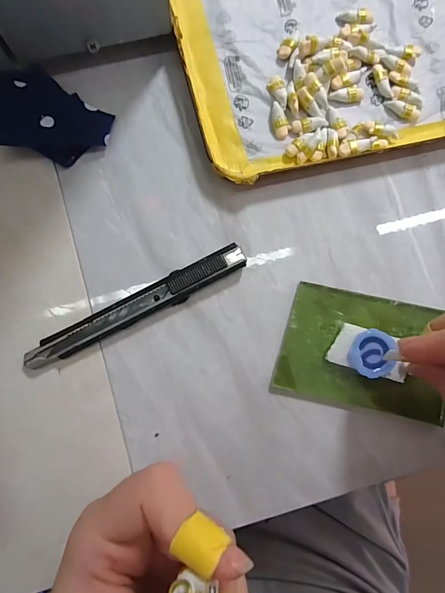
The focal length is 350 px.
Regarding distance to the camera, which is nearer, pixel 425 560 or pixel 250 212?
pixel 250 212

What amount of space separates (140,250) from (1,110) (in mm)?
109

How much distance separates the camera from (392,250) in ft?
0.714

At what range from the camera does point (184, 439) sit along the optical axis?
0.660 ft

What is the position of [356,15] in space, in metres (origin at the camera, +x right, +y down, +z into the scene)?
(0.082, -0.172, 0.218)

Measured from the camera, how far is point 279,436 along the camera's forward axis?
8.11 inches

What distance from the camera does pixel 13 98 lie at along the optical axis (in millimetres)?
198

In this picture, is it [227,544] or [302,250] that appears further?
[302,250]

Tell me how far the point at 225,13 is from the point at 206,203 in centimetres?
11.7

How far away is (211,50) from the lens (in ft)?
0.704

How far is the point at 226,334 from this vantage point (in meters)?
0.209

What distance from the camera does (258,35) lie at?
0.219 m

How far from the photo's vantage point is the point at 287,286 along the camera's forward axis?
8.36 inches

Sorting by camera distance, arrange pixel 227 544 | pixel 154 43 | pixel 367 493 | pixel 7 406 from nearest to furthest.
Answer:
pixel 227 544, pixel 7 406, pixel 154 43, pixel 367 493

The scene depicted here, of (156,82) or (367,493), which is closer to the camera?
(156,82)

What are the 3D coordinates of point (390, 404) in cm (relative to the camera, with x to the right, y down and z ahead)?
(10.0, 6.4, 20.7)

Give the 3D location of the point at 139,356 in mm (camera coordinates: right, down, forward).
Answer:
(-48, 36, 205)

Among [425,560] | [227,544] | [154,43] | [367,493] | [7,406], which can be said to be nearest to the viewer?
[227,544]

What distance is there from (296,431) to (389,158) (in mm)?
178

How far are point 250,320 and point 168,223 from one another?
7.6 centimetres

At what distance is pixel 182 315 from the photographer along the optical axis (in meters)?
0.207

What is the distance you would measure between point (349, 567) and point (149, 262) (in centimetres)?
35.2

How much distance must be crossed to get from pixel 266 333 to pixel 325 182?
3.96 inches
